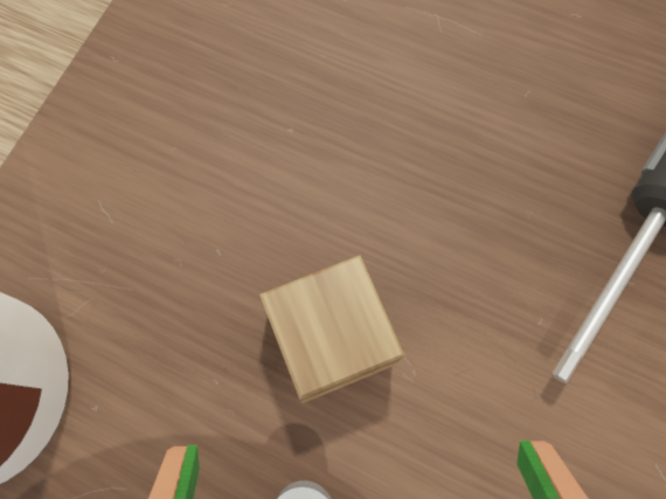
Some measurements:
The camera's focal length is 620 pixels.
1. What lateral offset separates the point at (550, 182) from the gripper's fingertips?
8 centimeters to the right
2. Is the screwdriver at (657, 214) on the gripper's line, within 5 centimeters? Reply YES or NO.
NO
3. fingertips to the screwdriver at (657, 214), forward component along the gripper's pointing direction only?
approximately 10 centimeters
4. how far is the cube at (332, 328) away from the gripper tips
approximately 7 centimeters
